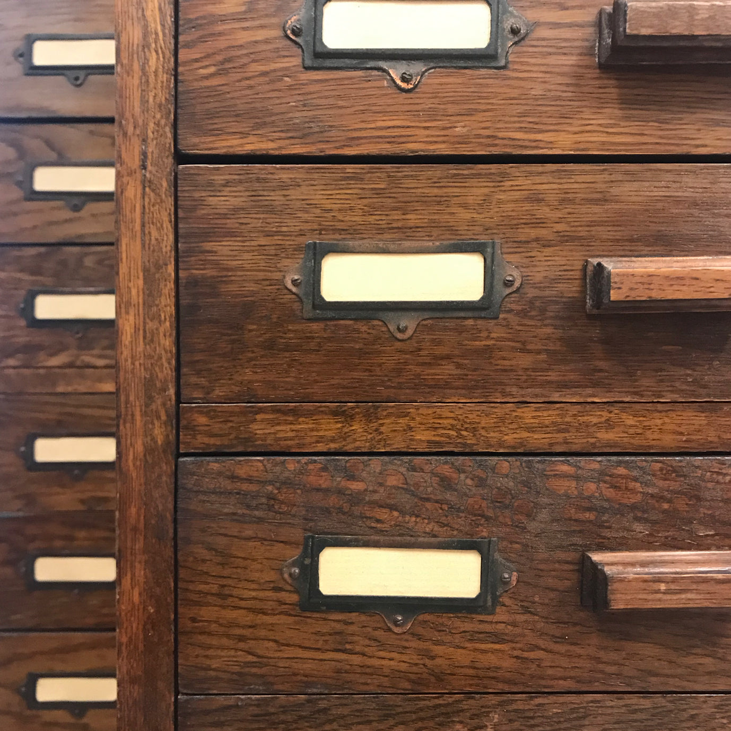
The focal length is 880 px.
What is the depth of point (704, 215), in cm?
35.0
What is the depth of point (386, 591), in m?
0.355
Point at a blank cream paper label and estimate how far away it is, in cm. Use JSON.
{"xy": [400, 572], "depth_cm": 35.5}
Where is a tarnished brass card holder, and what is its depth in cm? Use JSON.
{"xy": [402, 309], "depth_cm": 34.9}
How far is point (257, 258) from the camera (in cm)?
35.0
